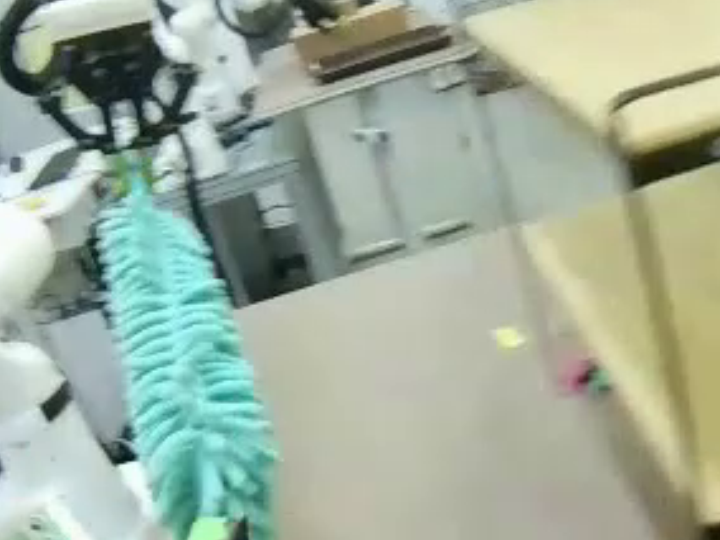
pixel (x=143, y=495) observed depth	110.2 cm
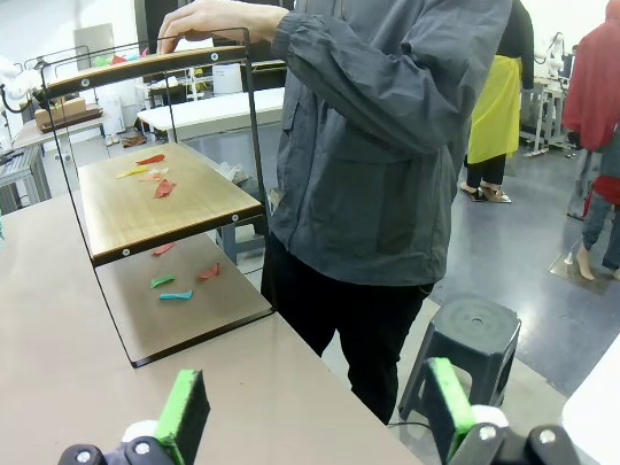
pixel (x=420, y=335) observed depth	161.6 cm
